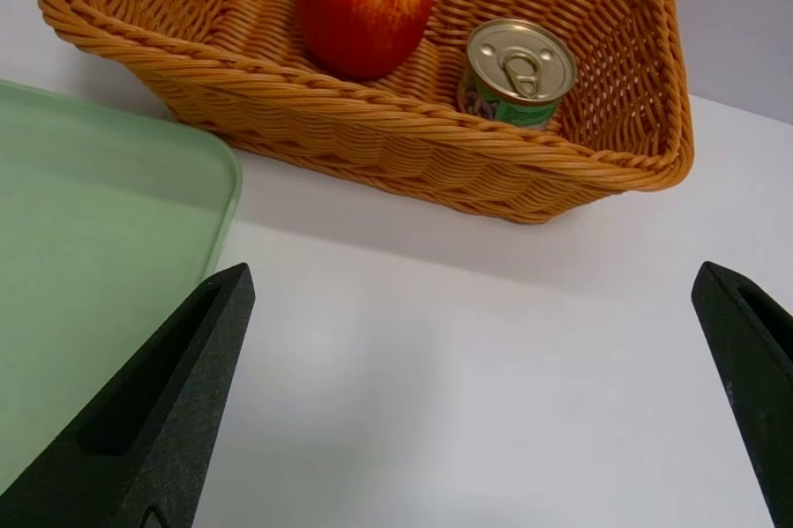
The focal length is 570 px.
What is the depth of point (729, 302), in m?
0.101
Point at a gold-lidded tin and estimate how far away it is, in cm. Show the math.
Location: (520, 71)
Edges: (467, 60), (572, 85)
Size in the image = sqrt((572 - 467)**2 + (85 - 60)**2) = 108 px
True size ~ 6.3 cm
Depth = focal length * true size / size in the image = 570 * 6.3 / 108 = 33.2 cm
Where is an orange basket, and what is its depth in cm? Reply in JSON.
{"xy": [458, 168], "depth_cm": 28.2}
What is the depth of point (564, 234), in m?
0.347
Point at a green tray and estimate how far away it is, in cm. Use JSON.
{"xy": [42, 202], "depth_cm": 27.6}
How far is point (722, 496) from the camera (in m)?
0.288
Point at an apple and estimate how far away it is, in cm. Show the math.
Location: (364, 21)
Edges: (302, 31), (423, 31)
Size in the image = 423 - 302 = 121 px
True size ~ 6.8 cm
Depth = focal length * true size / size in the image = 570 * 6.8 / 121 = 32.0 cm
